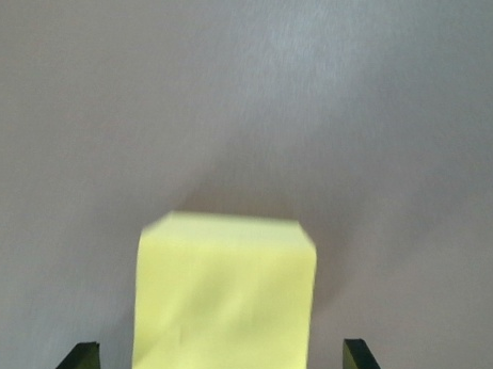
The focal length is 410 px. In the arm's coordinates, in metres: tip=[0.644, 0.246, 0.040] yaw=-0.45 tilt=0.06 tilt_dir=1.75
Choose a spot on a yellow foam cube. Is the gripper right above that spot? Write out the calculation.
Yellow foam cube: pixel (223, 313)
Going straight down, the gripper lands at: (221, 348)
Gap right in the image ≈ 0.003 m
Gap up in the image ≈ 0.021 m
Image right, in the arm's axes = (cos(yaw), sin(yaw)) = (cos(-0.45), sin(-0.45)) = (0.900, -0.435)
Image up, in the arm's axes = (-sin(yaw), cos(yaw)) = (0.435, 0.900)
Move = gap right * image right + gap up * image up = 0.003 * (0.900, -0.435) + 0.021 * (0.435, 0.900) = (0.012, 0.018) m
Goal = tip + move = (0.644, 0.246) + (0.012, 0.018) = (0.656, 0.264) m
Length of the move = sqrt(0.012^2 + 0.018^2) = 0.022 m
Lined up (within 0.02 m)? 0.022 >= 0.02, so no
